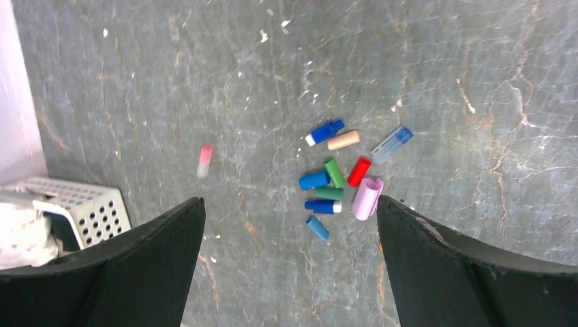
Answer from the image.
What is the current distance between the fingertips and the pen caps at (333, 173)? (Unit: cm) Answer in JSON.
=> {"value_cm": 16.1}
